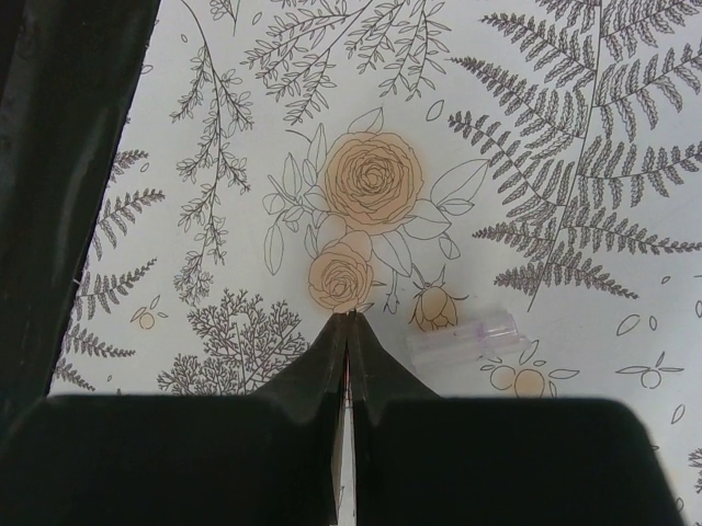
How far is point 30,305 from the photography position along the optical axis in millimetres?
200

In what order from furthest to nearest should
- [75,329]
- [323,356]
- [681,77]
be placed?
[75,329] > [681,77] > [323,356]

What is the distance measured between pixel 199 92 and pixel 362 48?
0.236 feet

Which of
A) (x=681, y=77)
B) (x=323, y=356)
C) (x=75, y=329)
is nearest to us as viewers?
(x=323, y=356)

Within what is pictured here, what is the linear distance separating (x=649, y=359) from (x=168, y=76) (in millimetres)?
222

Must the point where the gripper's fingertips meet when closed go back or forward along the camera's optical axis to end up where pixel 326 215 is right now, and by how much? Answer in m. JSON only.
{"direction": "forward", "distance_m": 0.025}

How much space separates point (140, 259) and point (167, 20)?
10.5 centimetres

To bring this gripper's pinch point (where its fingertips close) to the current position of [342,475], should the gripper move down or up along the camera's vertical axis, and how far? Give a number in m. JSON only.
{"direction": "down", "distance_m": 0.021}

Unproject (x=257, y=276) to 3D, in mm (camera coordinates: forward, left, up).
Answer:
(181, 39, -4)

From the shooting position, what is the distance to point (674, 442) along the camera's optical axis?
15.2 centimetres

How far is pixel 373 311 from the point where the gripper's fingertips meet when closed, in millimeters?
25

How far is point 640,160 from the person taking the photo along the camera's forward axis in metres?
0.152

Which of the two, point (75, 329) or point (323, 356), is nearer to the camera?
point (323, 356)

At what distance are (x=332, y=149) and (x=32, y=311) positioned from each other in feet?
0.526

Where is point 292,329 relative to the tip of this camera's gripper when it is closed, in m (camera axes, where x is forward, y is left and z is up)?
(0.029, 0.023, -0.006)

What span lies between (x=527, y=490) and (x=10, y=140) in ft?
0.839

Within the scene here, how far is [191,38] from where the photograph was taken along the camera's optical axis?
183 millimetres

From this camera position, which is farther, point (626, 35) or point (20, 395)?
point (20, 395)

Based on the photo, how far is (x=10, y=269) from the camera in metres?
0.203

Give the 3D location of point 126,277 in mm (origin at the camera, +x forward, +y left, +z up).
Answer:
(192, 101, -5)

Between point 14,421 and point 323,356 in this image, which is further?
point 14,421

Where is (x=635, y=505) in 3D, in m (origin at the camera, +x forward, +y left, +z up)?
(0.029, -0.019, -0.016)

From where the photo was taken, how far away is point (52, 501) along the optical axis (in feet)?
0.096

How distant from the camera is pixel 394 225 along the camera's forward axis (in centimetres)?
16.9

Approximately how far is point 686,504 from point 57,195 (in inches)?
11.14

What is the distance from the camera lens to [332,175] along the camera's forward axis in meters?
0.173

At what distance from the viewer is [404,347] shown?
170 mm
